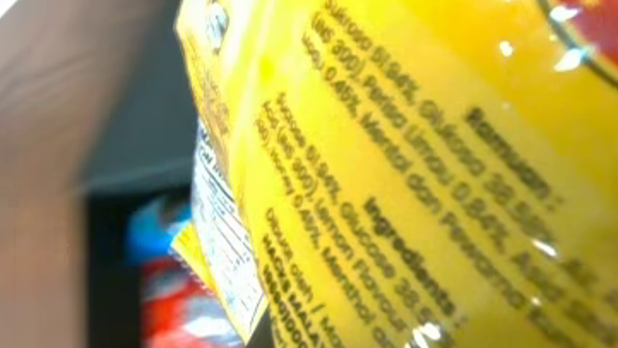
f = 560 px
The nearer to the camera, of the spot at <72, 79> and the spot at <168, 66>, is the spot at <168, 66>.
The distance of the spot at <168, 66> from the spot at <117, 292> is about 16.3 centimeters.
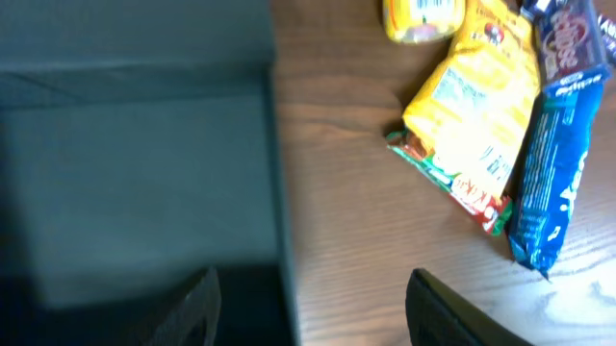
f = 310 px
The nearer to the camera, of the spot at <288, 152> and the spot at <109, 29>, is the spot at <109, 29>.
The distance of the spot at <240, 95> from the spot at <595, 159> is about 35.1 centimeters.
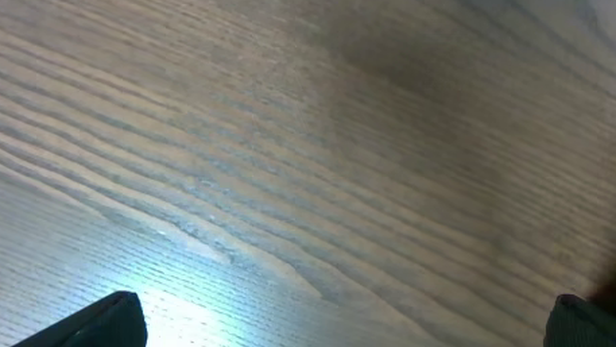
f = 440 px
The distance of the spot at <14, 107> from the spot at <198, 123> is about 10.5 centimeters.
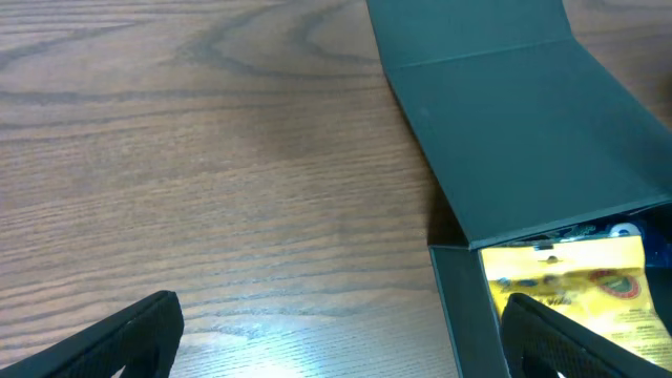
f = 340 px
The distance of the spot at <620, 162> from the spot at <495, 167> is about 9.5 centimeters.
